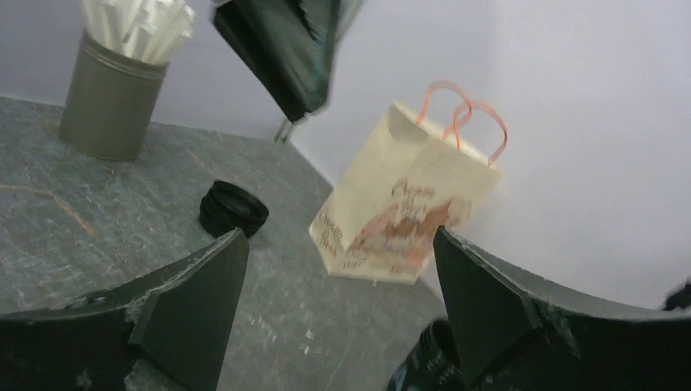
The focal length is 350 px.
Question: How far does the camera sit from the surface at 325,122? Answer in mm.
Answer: 924

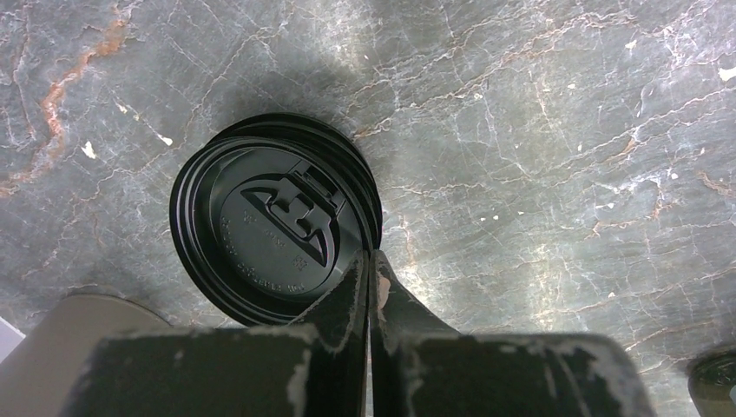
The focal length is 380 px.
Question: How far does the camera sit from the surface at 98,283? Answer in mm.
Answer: 273

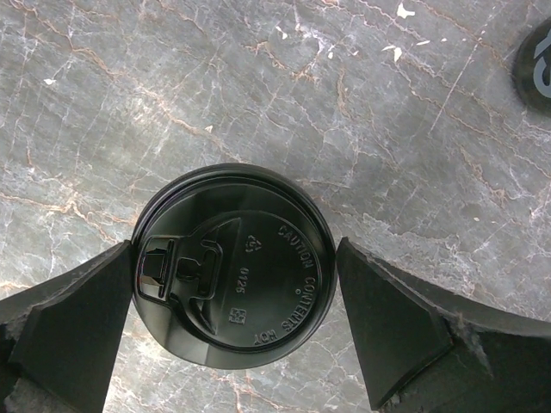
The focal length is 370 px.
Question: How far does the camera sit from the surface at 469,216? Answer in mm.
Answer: 265

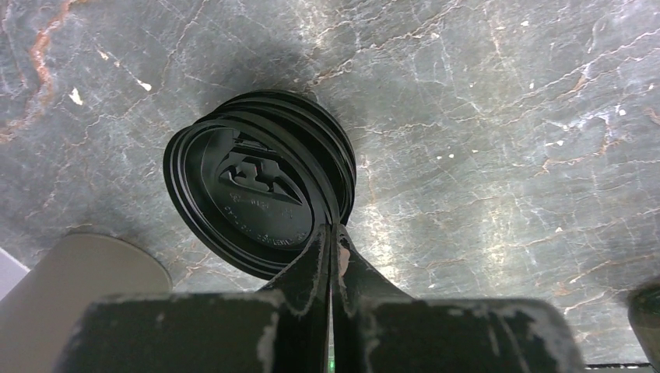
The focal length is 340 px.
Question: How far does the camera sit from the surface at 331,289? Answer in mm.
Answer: 82

